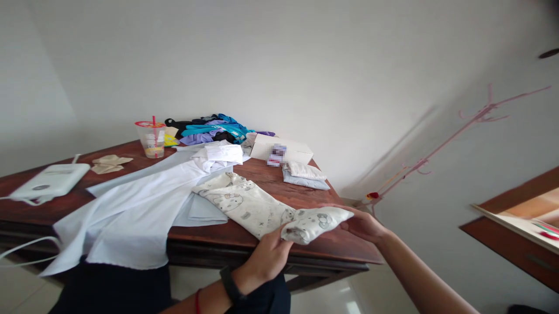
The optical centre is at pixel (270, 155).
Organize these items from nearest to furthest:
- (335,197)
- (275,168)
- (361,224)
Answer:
(361,224)
(335,197)
(275,168)

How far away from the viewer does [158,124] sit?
19.92 inches

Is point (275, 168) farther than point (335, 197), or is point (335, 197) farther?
point (275, 168)

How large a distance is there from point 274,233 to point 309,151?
0.580 m

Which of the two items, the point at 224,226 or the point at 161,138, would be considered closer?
the point at 224,226

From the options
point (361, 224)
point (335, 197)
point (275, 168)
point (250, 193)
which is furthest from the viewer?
point (275, 168)

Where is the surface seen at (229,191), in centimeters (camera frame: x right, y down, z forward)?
(-12.8, 14.7, 41.8)

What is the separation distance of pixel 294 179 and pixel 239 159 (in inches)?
11.20

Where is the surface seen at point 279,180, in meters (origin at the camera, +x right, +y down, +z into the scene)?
(0.041, 0.149, 0.608)

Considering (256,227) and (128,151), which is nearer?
(256,227)

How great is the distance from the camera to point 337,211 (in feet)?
0.968

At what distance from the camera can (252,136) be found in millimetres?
844

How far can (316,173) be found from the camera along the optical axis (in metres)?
0.631

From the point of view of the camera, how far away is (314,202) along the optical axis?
1.695ft

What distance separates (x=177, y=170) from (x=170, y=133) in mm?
363

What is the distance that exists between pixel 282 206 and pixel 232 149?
0.415 meters

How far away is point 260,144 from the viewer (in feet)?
2.322

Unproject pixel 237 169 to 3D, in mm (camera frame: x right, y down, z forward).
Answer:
(-151, 86, 615)

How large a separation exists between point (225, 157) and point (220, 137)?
0.239 metres

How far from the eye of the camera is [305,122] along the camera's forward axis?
1.146 meters

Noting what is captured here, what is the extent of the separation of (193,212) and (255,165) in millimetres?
378

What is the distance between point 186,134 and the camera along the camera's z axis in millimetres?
747

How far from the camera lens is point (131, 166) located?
0.478m
